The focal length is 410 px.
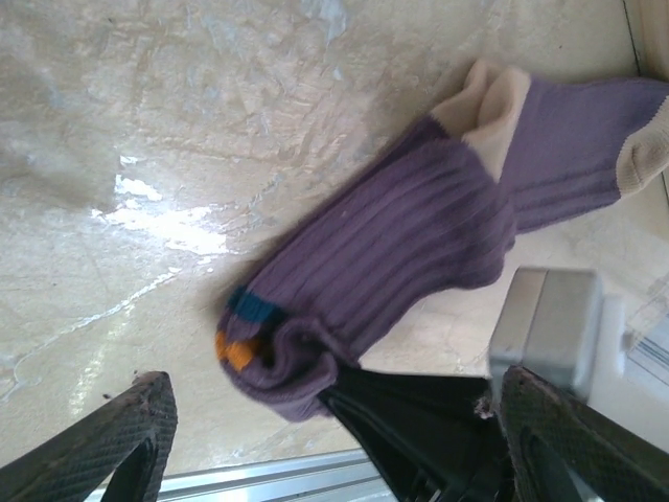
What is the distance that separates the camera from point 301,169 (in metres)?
0.144

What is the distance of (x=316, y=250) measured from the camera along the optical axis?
0.160 m

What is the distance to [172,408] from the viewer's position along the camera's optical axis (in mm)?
96

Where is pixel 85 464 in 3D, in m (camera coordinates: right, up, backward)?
(-0.040, -0.036, -0.067)

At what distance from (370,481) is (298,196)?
12.34 inches

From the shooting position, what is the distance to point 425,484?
0.487 ft

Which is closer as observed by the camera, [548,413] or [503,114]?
[548,413]

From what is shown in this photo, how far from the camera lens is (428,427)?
151 mm

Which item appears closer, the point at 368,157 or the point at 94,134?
the point at 94,134

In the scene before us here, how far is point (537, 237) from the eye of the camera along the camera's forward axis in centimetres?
26.6

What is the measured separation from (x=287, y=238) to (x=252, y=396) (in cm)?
6.1

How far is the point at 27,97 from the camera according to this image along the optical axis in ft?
0.308

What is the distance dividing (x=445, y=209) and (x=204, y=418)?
0.485 feet

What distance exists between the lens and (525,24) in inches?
6.27

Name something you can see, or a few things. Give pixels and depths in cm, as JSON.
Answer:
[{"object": "socks", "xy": [418, 225], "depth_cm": 17.6}]

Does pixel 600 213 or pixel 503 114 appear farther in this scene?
pixel 600 213

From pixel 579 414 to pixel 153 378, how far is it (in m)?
0.084

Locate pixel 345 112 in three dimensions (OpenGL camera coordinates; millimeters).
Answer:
(5, 47, -140)
